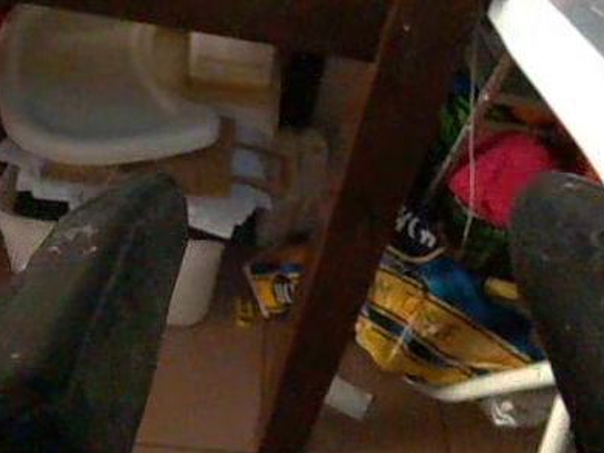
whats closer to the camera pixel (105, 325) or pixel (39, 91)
pixel (105, 325)
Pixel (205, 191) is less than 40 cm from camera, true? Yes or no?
no
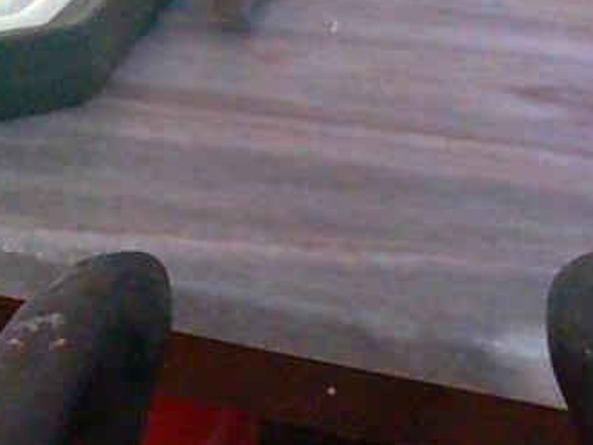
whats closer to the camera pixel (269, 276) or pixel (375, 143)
pixel (269, 276)
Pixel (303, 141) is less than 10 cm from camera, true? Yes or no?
no
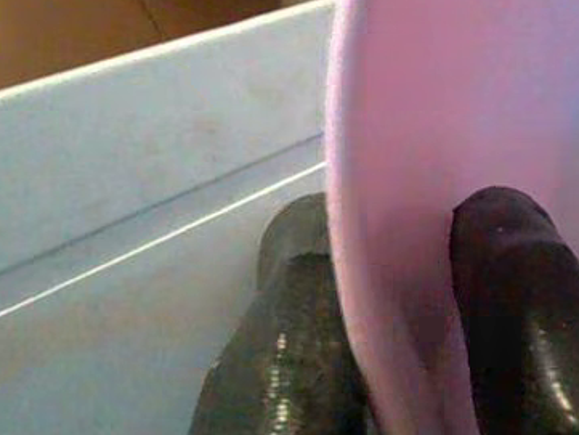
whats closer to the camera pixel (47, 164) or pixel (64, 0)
pixel (47, 164)
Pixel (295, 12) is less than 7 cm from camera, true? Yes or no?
no
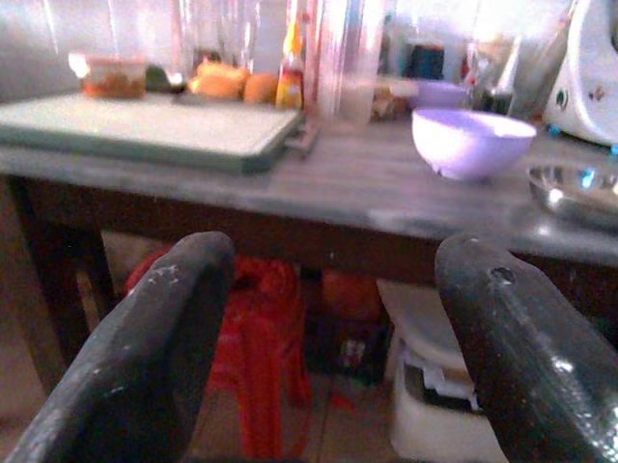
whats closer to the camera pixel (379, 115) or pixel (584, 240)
pixel (584, 240)
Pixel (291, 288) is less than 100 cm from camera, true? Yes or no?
yes
